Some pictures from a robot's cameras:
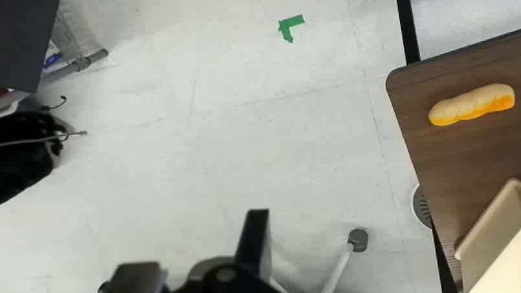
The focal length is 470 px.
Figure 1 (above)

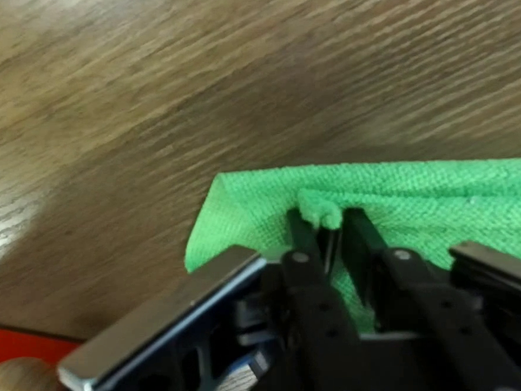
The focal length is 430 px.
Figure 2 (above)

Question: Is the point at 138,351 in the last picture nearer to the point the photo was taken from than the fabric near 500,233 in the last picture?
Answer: Yes

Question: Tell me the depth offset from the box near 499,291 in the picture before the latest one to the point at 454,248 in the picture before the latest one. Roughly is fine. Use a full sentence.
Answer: Relative to the camera, the point at 454,248 in the picture before the latest one is deeper than the box near 499,291 in the picture before the latest one by 0.1 metres.

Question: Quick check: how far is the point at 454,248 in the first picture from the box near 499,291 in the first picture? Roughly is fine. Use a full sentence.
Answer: As the crow flies, the point at 454,248 in the first picture to the box near 499,291 in the first picture is 0.1 metres.

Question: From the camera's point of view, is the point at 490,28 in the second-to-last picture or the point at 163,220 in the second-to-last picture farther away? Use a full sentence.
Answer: Comparing the point at 163,220 in the second-to-last picture with the point at 490,28 in the second-to-last picture, the object at greater depth is the point at 163,220 in the second-to-last picture.

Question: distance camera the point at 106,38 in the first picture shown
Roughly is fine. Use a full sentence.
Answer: The range from the camera to the point at 106,38 in the first picture shown is 1.6 metres.

